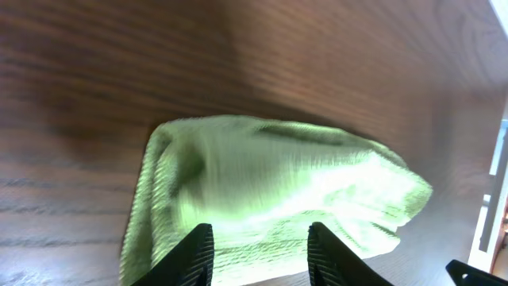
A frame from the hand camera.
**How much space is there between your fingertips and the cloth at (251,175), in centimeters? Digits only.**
5.5

